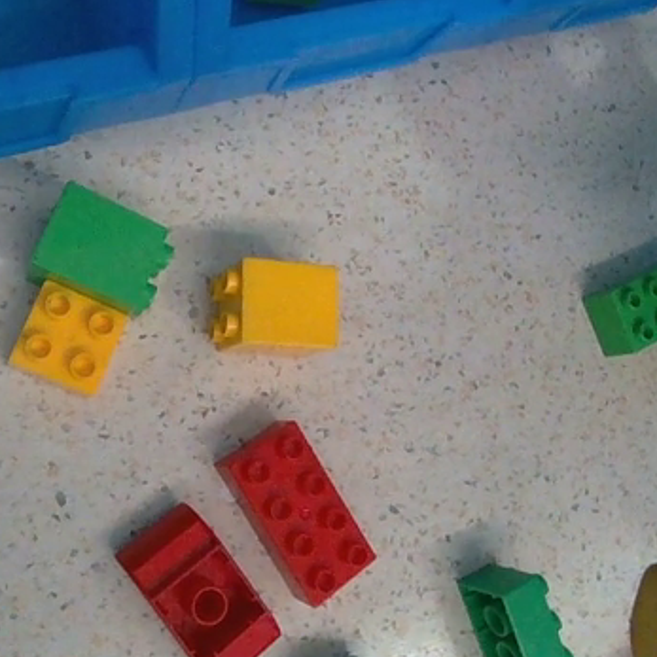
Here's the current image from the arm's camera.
Swinging the camera left or right would put the green brick at 635,315 closer to the centre of view. Which is it?
Answer: right
To give the green brick at 635,315 more sideways clearance from the green lego at 515,625, which way should the green brick at 635,315 be slid in the image, right or left?
Answer: right
